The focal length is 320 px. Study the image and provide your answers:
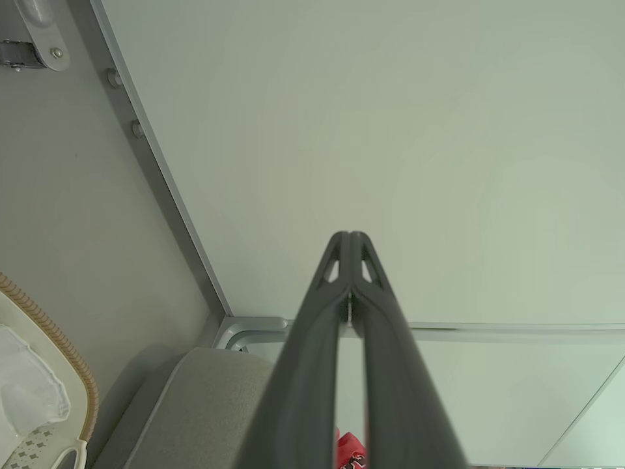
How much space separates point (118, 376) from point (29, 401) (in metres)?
0.244

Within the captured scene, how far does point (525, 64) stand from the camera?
1.432 feet

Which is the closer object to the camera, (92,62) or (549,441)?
(92,62)

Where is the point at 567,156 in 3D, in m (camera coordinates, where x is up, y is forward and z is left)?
(0.136, 0.499, -0.443)

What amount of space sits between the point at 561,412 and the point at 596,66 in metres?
1.084

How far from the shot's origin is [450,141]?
53.0cm

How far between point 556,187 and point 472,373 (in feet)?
2.098

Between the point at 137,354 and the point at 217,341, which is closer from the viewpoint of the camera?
the point at 137,354

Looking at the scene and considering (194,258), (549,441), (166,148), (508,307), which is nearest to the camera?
(166,148)

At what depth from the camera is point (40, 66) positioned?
454 millimetres

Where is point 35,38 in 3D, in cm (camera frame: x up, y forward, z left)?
(26.1, 41.9, 36.9)

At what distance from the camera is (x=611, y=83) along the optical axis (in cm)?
42.1

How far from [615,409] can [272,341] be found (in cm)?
115.4

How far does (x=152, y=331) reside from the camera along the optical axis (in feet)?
2.395

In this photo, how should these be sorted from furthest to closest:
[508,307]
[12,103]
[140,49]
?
[508,307] → [140,49] → [12,103]

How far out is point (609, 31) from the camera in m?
0.386

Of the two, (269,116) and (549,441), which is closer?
(269,116)

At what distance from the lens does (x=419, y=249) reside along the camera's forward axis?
68.6cm

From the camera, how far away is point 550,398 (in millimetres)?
935

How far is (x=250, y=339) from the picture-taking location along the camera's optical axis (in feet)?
3.176

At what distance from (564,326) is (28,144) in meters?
1.172

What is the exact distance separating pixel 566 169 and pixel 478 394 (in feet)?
2.609

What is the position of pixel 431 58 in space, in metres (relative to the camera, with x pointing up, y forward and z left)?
(0.273, 0.463, -0.184)
